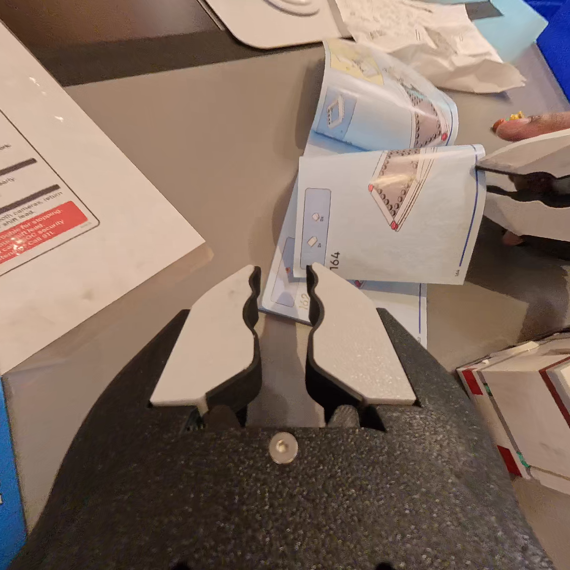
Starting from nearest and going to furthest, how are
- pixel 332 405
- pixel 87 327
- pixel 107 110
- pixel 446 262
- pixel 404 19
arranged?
pixel 332 405
pixel 87 327
pixel 446 262
pixel 107 110
pixel 404 19

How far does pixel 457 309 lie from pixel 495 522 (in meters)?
0.194

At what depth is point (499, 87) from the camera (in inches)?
12.90

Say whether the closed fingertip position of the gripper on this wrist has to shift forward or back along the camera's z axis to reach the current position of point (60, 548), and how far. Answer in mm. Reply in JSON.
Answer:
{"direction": "back", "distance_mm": 106}

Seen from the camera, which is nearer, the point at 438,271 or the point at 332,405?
the point at 332,405

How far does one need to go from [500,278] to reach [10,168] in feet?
1.315

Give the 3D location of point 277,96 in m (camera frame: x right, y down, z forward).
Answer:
(-0.008, -0.193, 0.244)

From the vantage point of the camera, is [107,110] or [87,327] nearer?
[87,327]

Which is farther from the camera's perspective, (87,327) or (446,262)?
(446,262)

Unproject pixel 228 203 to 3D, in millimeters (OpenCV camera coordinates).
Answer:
(-45, -65, 191)

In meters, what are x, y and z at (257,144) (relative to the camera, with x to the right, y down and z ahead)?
(-0.025, -0.127, 0.217)

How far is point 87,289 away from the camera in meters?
0.149

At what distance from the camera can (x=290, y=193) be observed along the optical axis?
20.7cm

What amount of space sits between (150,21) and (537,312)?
18.46 inches

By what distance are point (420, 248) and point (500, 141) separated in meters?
0.273

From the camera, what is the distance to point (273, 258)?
17.9 cm

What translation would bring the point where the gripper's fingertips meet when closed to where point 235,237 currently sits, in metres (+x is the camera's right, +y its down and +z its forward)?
(-0.037, -0.026, 0.038)

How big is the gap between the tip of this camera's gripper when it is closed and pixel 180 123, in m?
0.171

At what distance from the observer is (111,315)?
14.7cm

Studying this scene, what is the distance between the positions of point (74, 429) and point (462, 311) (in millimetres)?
277

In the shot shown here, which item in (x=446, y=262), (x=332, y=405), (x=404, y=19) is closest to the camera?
(x=332, y=405)

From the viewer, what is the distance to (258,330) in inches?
6.40

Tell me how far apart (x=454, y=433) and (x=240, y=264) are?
0.149 meters

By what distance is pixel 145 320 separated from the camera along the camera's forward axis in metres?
0.150

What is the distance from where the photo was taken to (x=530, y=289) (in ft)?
0.749

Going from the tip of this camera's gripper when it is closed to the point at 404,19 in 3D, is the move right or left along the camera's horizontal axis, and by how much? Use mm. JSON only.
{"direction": "right", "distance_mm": 172}

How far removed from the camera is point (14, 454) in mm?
117
